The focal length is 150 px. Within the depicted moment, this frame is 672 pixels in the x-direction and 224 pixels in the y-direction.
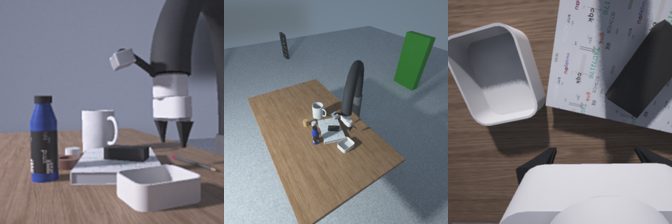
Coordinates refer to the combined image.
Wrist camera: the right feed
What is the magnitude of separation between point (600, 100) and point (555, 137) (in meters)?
0.09

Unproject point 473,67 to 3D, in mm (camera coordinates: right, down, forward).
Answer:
(-103, -55, 204)

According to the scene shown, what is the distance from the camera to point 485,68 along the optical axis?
20.2 cm

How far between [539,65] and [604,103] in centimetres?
9.2

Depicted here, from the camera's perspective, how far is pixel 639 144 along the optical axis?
19.6 centimetres

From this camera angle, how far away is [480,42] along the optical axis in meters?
0.19

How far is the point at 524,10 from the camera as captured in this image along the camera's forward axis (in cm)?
17.4

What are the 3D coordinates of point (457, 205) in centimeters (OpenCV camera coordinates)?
(-17.7, 16.6, 30.1)

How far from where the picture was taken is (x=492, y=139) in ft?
0.78

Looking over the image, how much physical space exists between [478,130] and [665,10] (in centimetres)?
26.8

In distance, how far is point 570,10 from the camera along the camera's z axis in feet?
0.48

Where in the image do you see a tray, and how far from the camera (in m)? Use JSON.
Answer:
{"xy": [495, 73], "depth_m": 0.202}

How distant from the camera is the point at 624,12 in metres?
0.14

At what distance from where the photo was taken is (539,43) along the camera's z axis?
0.18 metres

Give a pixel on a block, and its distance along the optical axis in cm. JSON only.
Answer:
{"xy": [650, 68], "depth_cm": 12.5}
